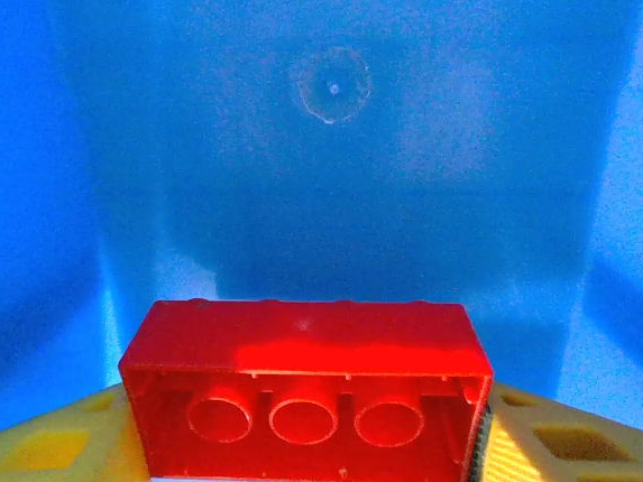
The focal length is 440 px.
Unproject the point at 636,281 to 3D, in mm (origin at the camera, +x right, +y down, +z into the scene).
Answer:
(67, 9, 96)

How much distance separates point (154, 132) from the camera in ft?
0.35

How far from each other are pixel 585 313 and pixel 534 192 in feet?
0.11

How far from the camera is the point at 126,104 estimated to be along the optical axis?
0.343ft

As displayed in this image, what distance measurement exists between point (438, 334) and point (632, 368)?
0.05m

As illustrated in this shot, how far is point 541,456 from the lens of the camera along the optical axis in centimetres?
6.4

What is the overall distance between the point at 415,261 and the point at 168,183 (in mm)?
66

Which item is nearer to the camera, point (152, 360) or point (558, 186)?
point (152, 360)

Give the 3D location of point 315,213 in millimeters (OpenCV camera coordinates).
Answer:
(-1, -7, 111)

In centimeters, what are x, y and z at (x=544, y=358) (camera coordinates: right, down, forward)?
(6.0, 3.1, 11.9)

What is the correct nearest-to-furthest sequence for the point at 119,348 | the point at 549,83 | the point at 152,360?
1. the point at 152,360
2. the point at 549,83
3. the point at 119,348

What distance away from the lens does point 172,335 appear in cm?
8.1

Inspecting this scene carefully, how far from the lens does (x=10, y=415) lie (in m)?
0.09

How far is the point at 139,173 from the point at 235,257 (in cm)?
3.2

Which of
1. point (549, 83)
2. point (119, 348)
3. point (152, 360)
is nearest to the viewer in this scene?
point (152, 360)

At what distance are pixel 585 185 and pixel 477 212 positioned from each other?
0.03 m

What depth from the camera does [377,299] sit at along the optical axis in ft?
0.39

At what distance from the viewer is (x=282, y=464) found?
8.7cm

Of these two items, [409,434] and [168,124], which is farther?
[168,124]

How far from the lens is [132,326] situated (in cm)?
12.3

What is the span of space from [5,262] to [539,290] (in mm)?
122

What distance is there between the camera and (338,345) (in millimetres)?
79

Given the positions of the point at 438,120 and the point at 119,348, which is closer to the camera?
the point at 438,120
